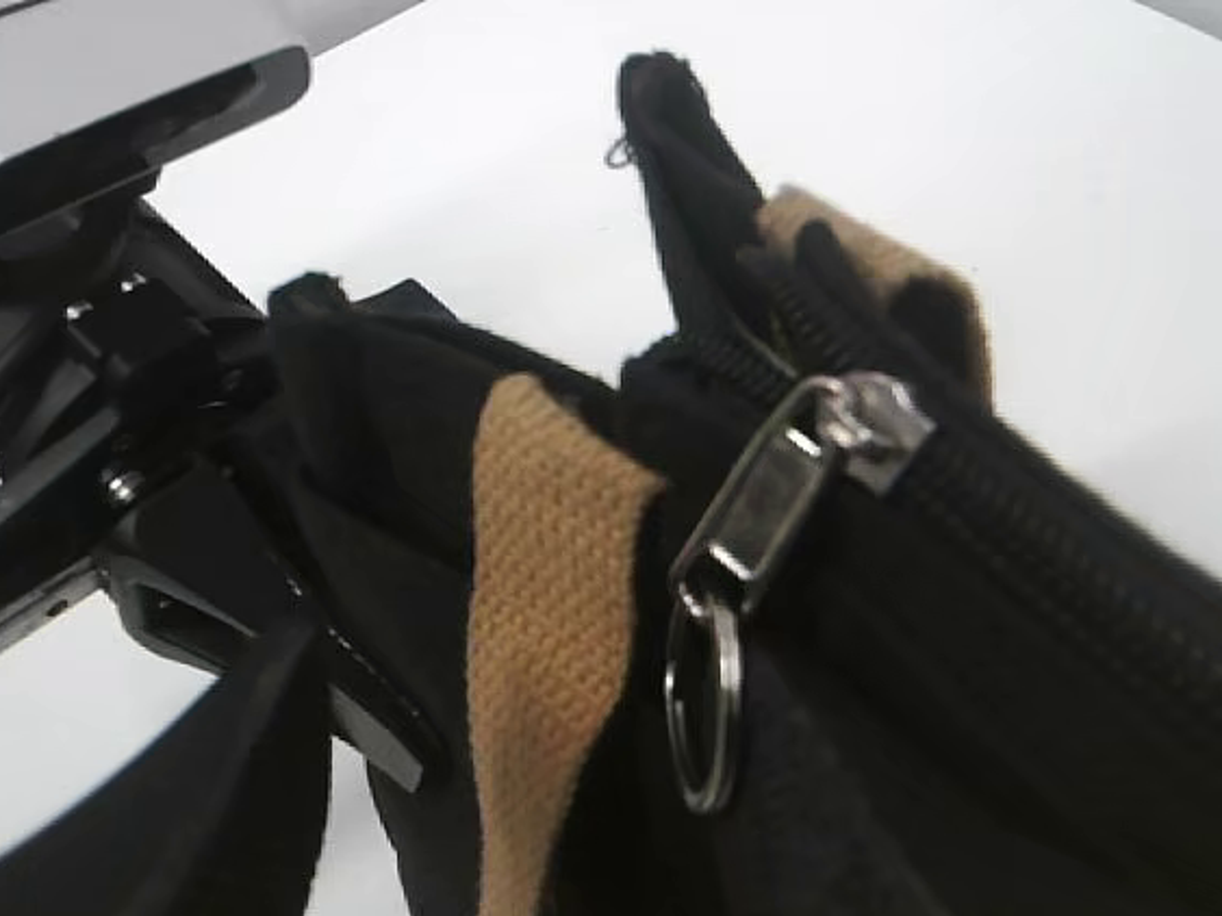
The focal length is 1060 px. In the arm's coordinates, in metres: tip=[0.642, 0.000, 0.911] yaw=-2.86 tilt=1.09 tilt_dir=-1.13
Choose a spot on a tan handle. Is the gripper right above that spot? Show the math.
Tan handle: pixel (541, 632)
Going straight down, the gripper lands at: (551, 750)
Offset right in the picture ≈ 0.001 m
Offset up in the picture ≈ 0.012 m
Picture right, in the arm's axes = (cos(yaw), sin(yaw)) = (cos(-2.86), sin(-2.86)) = (-0.961, -0.278)
Picture up, in the arm's axes = (-sin(yaw), cos(yaw)) = (0.278, -0.961)
Move = offset right × picture right + offset up × picture up = 0.001 × (-0.961, -0.278) + 0.012 × (0.278, -0.961) = (0.002, -0.012) m
New position = tip + move = (0.642, 0.000) + (0.002, -0.012) = (0.644, -0.012) m
Distance to move = √(0.002² + (-0.012)²) = 0.012 m
Lined up (within 0.02 m)? 0.012 < 0.02, so yes
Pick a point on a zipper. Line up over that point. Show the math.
Zipper: pixel (791, 487)
Going straight down, the gripper lands at: (551, 750)
Offset right in the picture ≈ 0.033 m
Offset up in the picture ≈ 0.011 m
Picture right, in the arm's axes = (cos(yaw), sin(yaw)) = (cos(-2.86), sin(-2.86)) = (-0.961, -0.278)
Picture up, in the arm's axes = (-sin(yaw), cos(yaw)) = (0.278, -0.961)
Move = offset right × picture right + offset up × picture up = 0.033 × (-0.961, -0.278) + 0.011 × (0.278, -0.961) = (-0.029, -0.020) m
New position = tip + move = (0.642, 0.000) + (-0.029, -0.020) = (0.613, -0.020) m
Distance to move = √((-0.029)² + (-0.020)²) = 0.035 m
Already lined up (within 0.02 m)? 0.035 ≥ 0.02, so no
